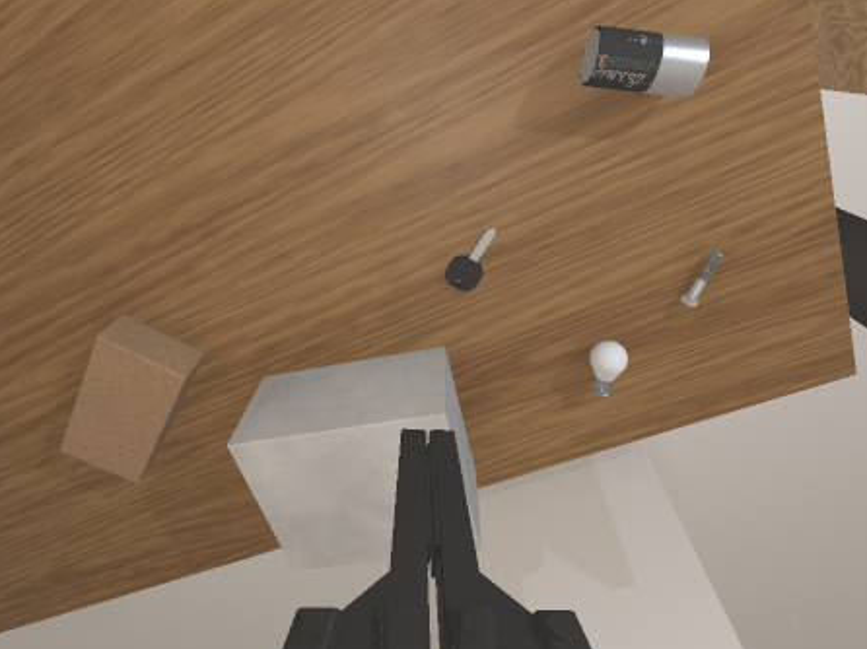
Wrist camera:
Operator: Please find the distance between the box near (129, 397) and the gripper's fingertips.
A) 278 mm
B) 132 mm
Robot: A
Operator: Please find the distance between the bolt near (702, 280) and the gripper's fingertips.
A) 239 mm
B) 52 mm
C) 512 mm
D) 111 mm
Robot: A
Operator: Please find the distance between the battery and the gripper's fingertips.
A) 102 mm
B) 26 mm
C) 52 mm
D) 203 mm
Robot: D
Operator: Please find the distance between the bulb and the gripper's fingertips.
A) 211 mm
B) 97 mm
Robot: A
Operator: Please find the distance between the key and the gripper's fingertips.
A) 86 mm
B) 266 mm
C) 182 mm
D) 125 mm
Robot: C
